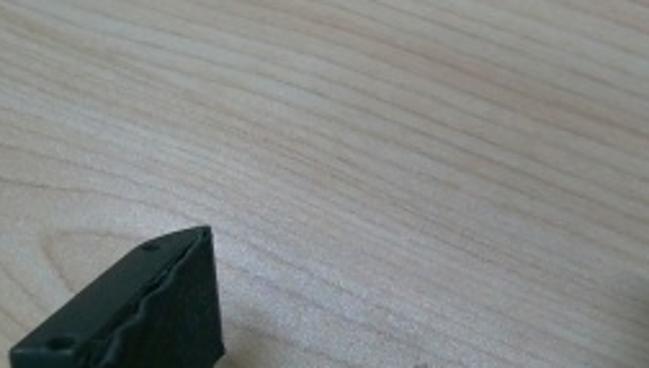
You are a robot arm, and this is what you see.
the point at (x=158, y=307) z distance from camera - 2.6 in
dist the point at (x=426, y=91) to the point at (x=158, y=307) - 3.3 in
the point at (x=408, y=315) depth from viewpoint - 4.1 in
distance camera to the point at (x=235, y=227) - 4.6 in
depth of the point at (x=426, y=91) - 5.1 in
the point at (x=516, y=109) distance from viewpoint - 4.8 in
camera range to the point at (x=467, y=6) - 5.5 in
